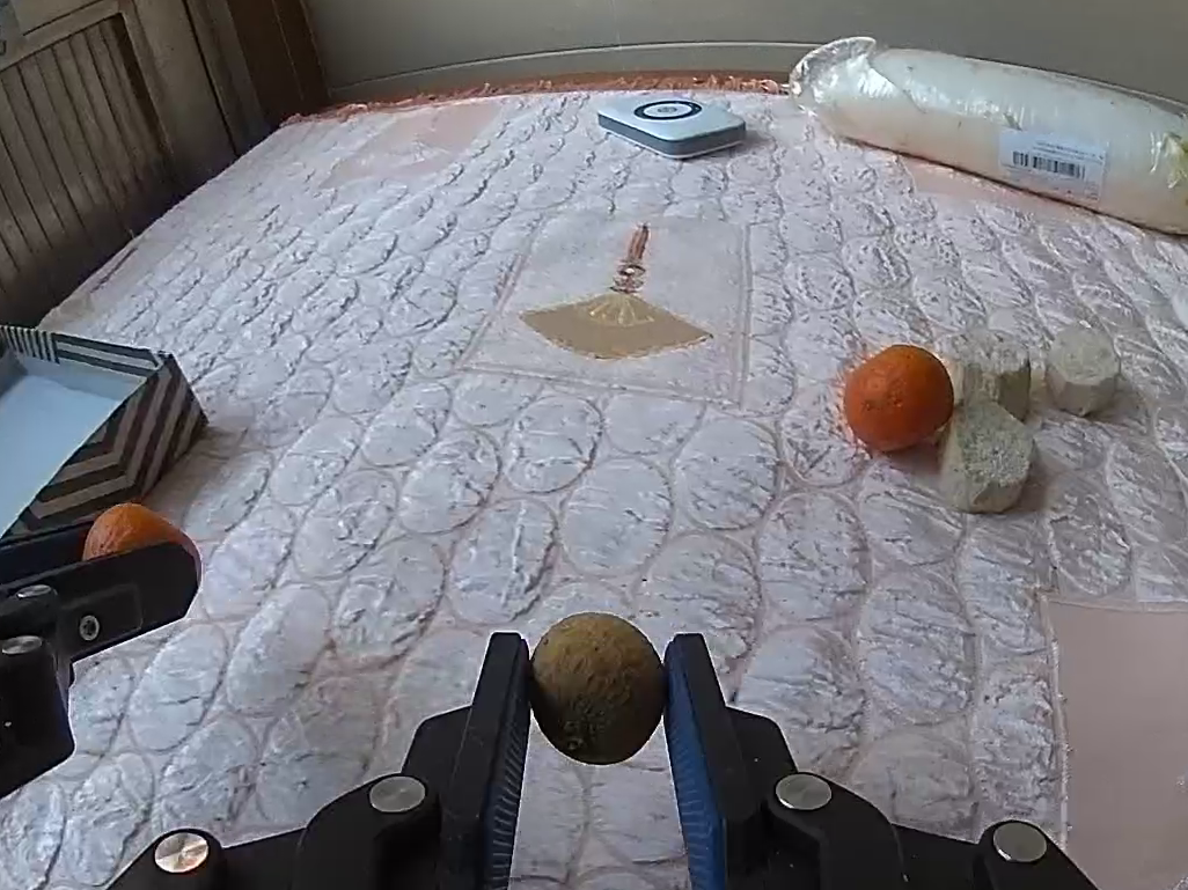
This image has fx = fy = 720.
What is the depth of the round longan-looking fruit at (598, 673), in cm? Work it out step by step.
Real size ≈ 2.5 cm
Endpoints: (598, 613), (598, 763)
Size in pixels = 763 - 613 = 150 px
Distance from the camera = focal length * real size / size in pixels = 720 * 2.5 / 150 = 12.0 cm
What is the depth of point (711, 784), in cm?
7.8
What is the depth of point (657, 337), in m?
0.264
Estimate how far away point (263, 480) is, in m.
0.238
